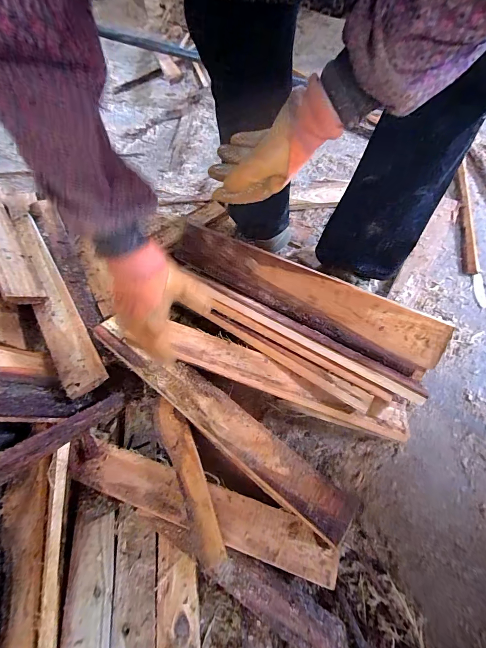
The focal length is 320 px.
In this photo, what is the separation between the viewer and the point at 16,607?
1.266 feet

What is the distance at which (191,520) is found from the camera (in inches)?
16.63

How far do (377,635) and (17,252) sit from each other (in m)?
0.870

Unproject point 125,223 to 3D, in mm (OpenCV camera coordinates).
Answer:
(-123, -105, 332)

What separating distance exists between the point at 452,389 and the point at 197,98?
120.7 cm

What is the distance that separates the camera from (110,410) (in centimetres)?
51.4

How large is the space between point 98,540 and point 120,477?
0.269ft

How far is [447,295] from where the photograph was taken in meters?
0.701

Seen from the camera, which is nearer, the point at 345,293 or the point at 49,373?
the point at 345,293

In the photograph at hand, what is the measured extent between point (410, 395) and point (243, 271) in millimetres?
340

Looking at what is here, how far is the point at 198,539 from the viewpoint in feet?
1.363

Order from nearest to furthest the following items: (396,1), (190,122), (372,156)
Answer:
(396,1) → (372,156) → (190,122)

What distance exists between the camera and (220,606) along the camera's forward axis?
1.482ft

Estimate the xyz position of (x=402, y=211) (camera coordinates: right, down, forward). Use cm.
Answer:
(23.5, -16.6, 46.7)

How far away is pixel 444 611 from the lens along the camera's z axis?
0.453 m

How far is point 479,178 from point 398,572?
3.292 ft

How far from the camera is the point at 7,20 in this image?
207 millimetres

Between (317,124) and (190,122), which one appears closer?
(317,124)

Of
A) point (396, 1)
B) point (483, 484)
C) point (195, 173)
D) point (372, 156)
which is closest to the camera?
point (396, 1)

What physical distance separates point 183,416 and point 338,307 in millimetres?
291

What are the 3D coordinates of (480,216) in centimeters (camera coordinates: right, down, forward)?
(62.5, -28.3, 83.6)

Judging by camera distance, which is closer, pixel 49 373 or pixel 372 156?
pixel 372 156

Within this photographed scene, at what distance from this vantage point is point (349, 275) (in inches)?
24.25
